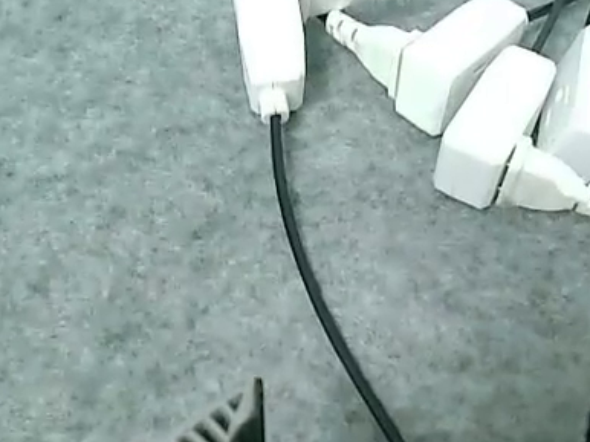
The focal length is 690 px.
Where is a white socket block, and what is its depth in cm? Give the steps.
Pixel: (497, 115)
Edge pixels: (453, 198), (529, 51)
Span in pixels = sqrt((529 - 453)**2 + (198 - 51)**2) = 165 px
Physical span ~ 4.4 cm
Distance = focal length * physical span / span in pixels = 690 * 4.4 / 165 = 18.4 cm
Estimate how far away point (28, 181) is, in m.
0.191
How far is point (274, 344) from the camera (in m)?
0.181
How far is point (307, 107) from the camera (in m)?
0.206
